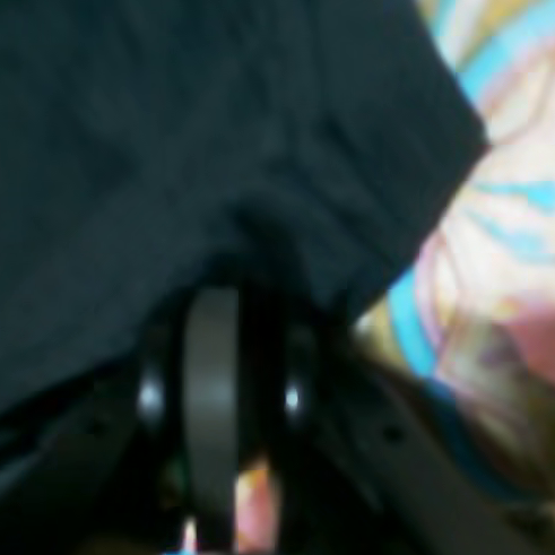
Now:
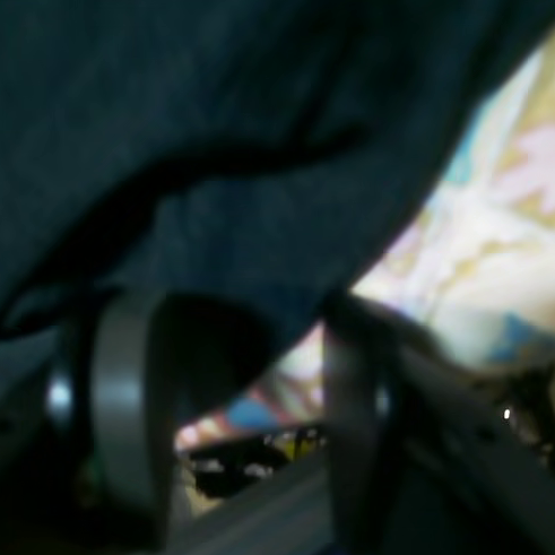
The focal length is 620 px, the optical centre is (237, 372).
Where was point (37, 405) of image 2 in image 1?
on the gripper
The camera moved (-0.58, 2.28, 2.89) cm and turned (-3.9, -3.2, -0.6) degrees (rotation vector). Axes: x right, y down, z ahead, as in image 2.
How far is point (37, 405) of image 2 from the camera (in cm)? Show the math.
In image 1: it moves with the camera, so can't triangulate
Depth by eye ~ 8.7 cm
